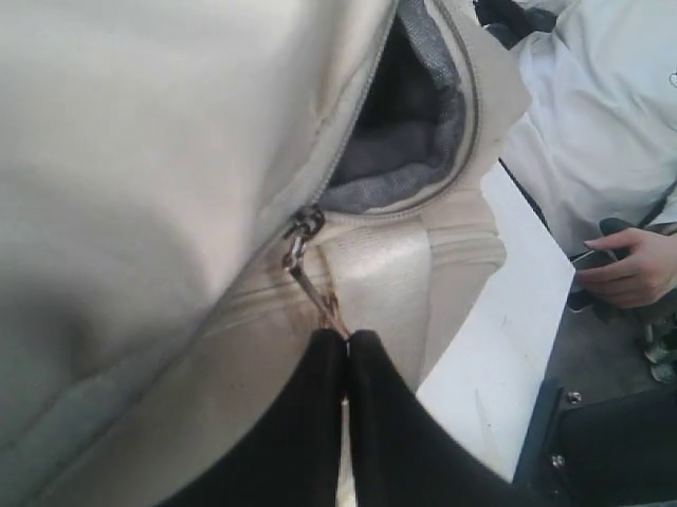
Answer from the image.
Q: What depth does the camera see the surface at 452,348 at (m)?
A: Estimated at 0.376 m.
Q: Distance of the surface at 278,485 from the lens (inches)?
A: Around 2.5 in.
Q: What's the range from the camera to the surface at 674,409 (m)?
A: The depth is 0.321 m.
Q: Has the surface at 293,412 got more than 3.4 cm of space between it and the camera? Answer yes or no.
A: Yes.
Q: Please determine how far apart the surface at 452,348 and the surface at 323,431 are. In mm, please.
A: Just about 315 mm.
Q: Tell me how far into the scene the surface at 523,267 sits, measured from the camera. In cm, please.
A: 52.4 cm or so.
